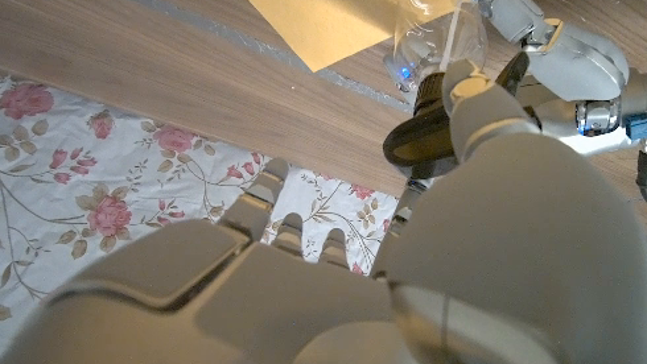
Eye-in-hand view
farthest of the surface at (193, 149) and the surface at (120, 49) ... the surface at (193, 149)
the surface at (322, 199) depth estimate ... 624 millimetres
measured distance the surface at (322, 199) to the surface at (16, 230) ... 459 millimetres
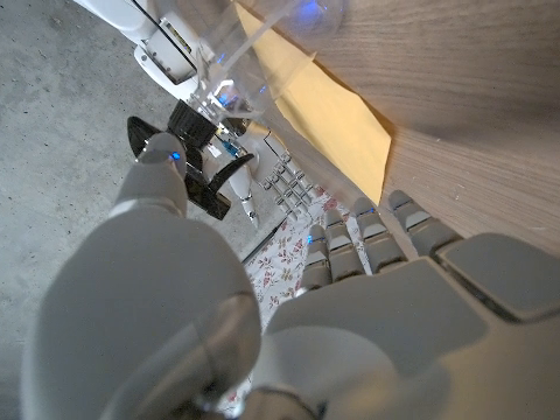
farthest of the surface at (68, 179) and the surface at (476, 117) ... the surface at (68, 179)
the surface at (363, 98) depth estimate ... 264 millimetres
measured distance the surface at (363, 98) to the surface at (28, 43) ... 869 millimetres
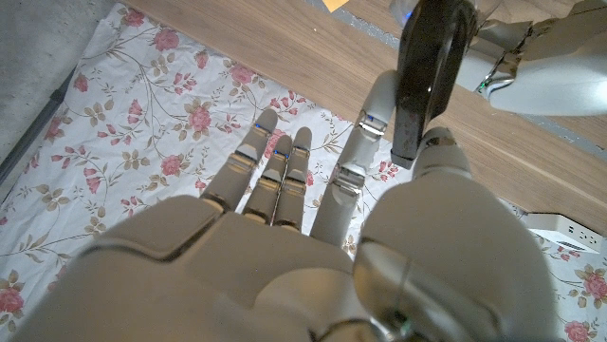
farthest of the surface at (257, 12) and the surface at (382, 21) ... the surface at (257, 12)
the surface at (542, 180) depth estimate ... 458 millimetres
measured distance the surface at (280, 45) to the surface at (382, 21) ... 211 millimetres
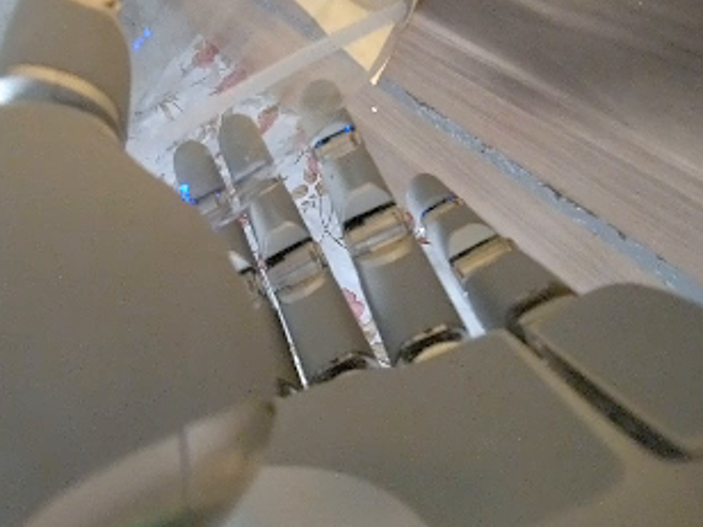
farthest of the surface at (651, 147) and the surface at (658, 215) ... the surface at (658, 215)
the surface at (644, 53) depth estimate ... 148 millimetres
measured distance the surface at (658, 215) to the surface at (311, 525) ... 196 millimetres
